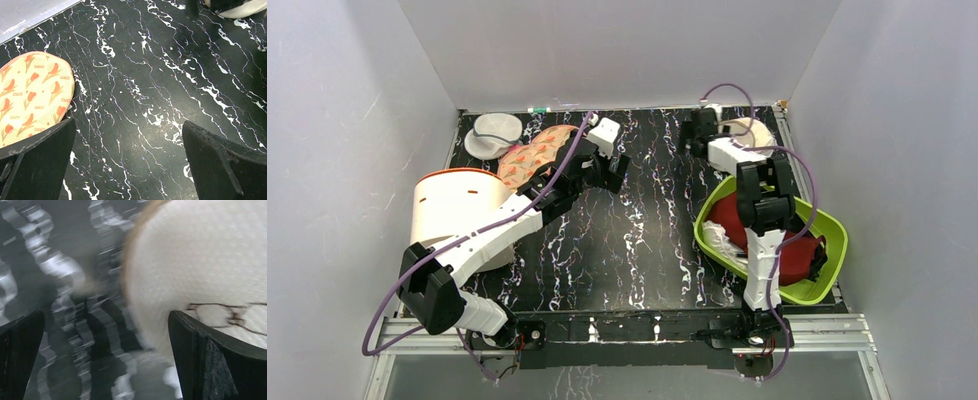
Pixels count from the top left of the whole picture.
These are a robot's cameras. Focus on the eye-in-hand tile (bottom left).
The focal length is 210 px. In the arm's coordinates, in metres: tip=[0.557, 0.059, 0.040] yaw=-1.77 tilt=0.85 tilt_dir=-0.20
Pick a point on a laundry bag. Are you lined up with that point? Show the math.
Laundry bag: pixel (241, 254)
Going straight down, the gripper lands at: (106, 310)
Gap right in the image ~ 0.100 m
Gap up in the image ~ 0.044 m
Image right, in the arm's axes = (cos(yaw), sin(yaw)) = (cos(-1.77), sin(-1.77)) = (-0.198, -0.980)
Image up, in the arm's axes = (-sin(yaw), cos(yaw)) = (0.980, -0.198)
Move = gap right * image right + gap up * image up = 0.100 * (-0.198, -0.980) + 0.044 * (0.980, -0.198) = (0.023, -0.107) m
Goal = tip + move = (0.557, 0.059) + (0.023, -0.107) = (0.580, -0.048) m
Length of the move = sqrt(0.023**2 + (-0.107)**2) = 0.109 m
Lined up (within 0.02 m)? 0.109 >= 0.02, so no
